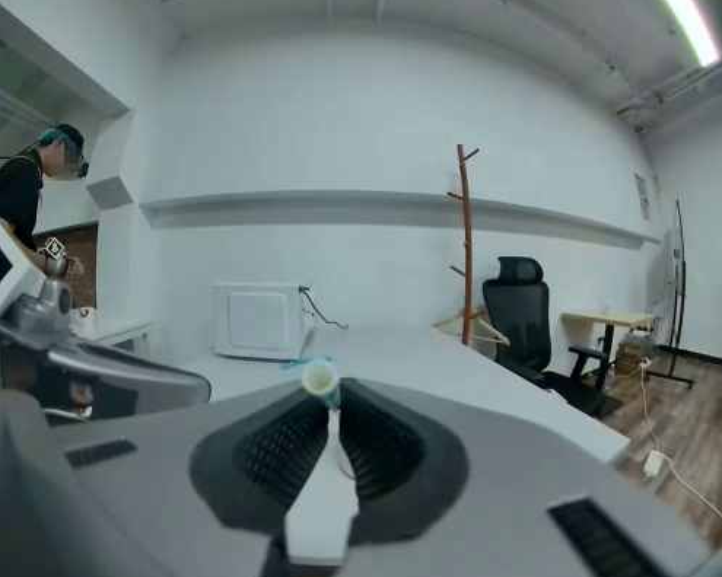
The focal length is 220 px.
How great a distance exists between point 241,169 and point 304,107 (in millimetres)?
543

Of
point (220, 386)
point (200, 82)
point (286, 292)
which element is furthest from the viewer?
point (200, 82)

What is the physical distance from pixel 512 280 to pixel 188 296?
79.46 inches

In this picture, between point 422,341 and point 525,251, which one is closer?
point 422,341

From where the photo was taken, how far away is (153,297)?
1109mm

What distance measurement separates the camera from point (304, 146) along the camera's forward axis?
1057 millimetres

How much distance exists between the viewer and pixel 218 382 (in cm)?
49.5

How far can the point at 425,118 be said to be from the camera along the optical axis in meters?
1.143

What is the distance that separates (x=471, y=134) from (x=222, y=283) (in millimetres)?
1637

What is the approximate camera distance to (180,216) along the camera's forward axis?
1.108m

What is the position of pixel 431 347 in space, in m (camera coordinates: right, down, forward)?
(0.285, 0.239, 0.883)

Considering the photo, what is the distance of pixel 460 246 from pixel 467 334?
0.571m

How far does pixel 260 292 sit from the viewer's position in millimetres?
632

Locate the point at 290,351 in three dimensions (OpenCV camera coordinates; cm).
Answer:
(-21.8, 20.4, 66.6)

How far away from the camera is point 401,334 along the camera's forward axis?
1.074 meters

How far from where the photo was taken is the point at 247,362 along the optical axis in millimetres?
645

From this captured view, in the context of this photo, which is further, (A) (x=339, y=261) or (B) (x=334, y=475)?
(A) (x=339, y=261)
